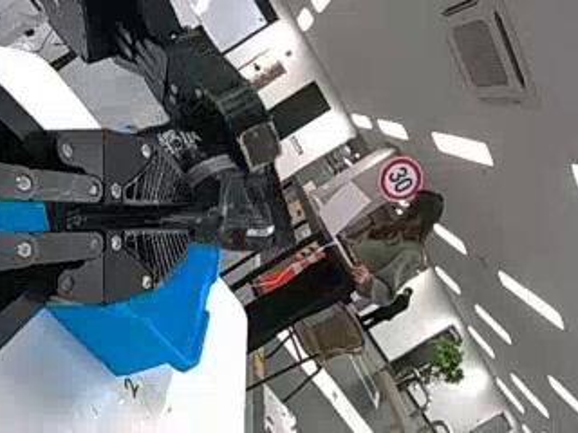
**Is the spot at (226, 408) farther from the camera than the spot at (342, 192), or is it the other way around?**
The spot at (342, 192), by depth.

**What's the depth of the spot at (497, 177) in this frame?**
Close to 13.5 ft.

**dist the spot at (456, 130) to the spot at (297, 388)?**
They're about 11.0 ft apart.

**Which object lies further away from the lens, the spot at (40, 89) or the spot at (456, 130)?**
That would be the spot at (456, 130).

